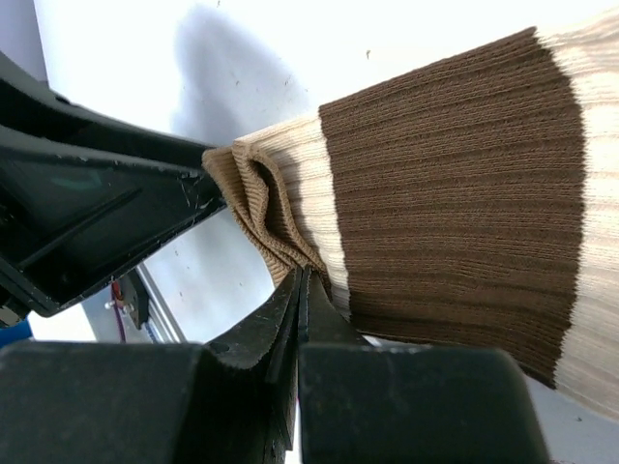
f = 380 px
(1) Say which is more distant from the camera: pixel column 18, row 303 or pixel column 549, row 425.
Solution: Pixel column 18, row 303.
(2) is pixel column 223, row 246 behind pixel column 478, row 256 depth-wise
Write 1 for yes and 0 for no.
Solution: 1
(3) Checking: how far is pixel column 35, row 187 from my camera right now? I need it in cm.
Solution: 13.9 centimetres.
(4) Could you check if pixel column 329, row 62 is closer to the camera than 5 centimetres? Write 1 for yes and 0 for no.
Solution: 0
